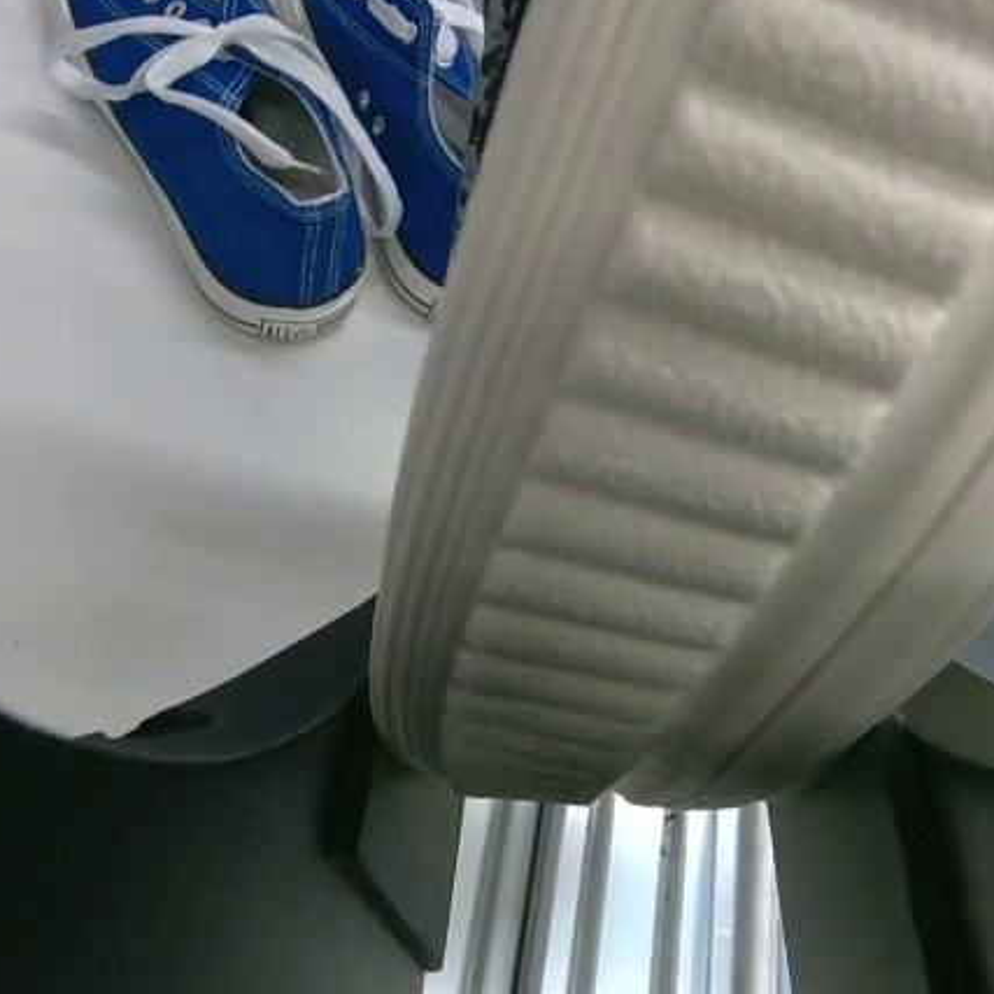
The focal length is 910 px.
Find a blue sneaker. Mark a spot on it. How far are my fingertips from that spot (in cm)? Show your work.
Where the fingertips would meet: pixel (613, 554), depth ≈ 14.9 cm
Blue sneaker: pixel (236, 122), depth ≈ 32.7 cm
Forward = object depth - fingertip depth = 32.7 - 14.9 = 17.8 cm
Right of the fingertips ≈ -13.6 cm
Down from the fingertips ≈ -13.3 cm
Straight-line distance = √(forward² + right² + down²) = √(17.8² + (-13.6)² + (-13.3)²) = 26.1 cm
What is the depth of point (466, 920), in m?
0.300
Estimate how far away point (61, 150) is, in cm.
37.5
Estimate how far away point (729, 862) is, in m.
0.339
